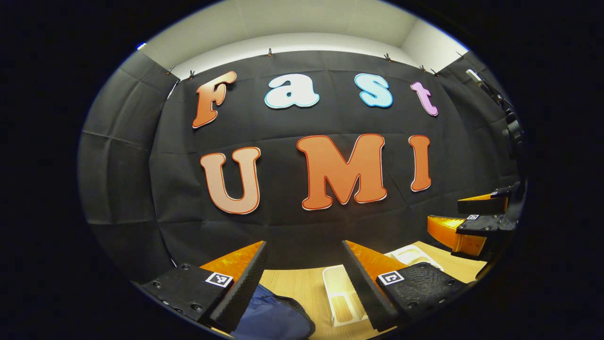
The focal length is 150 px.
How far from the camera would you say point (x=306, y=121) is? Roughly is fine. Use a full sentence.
The camera sees point (x=306, y=121) at a depth of 58cm.
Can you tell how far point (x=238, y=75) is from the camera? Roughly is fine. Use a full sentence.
Measured from the camera, point (x=238, y=75) is 61cm away.
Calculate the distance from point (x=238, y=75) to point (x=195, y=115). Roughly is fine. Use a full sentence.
The distance from point (x=238, y=75) to point (x=195, y=115) is 35cm.
